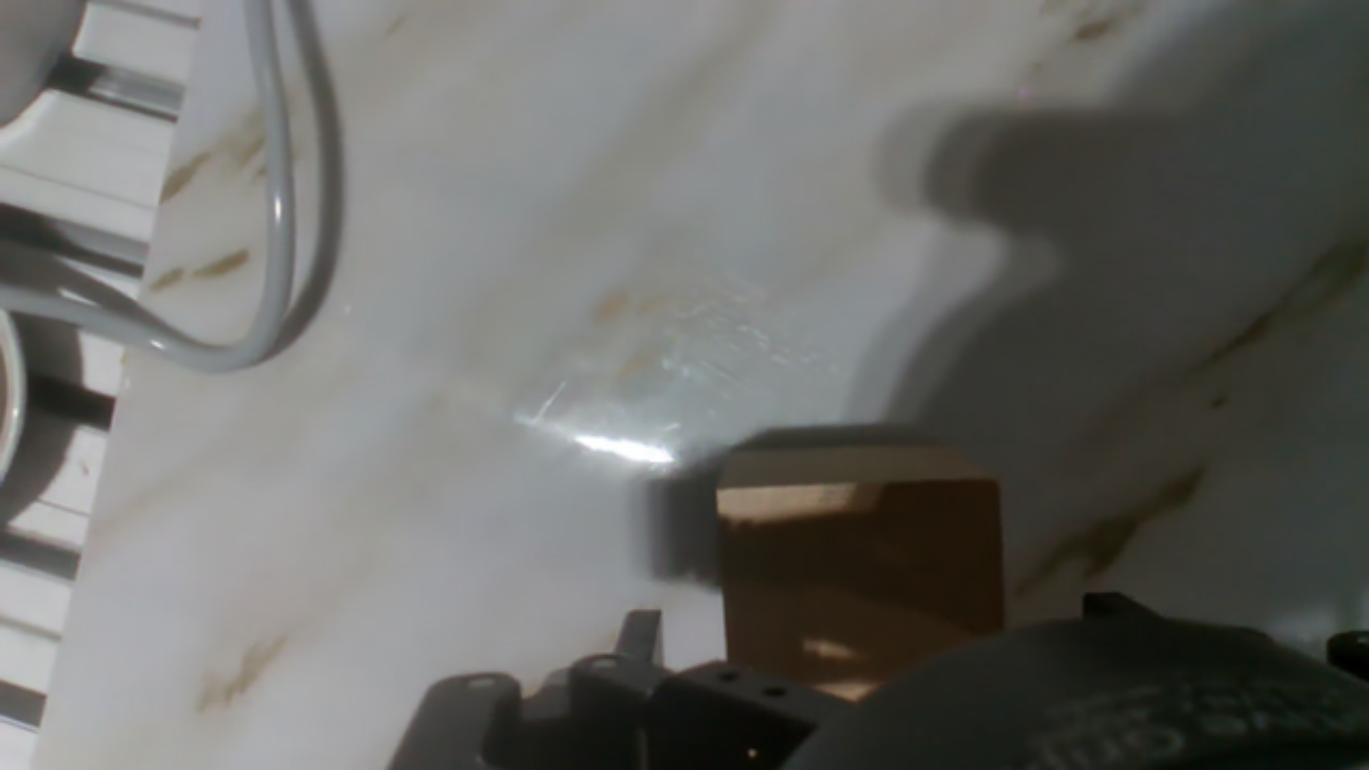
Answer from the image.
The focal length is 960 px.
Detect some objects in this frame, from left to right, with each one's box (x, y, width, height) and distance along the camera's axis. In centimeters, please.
gray cable: [0, 0, 297, 372]; 26.4 cm
brown wooden block: [717, 447, 286, 248]; 20.0 cm

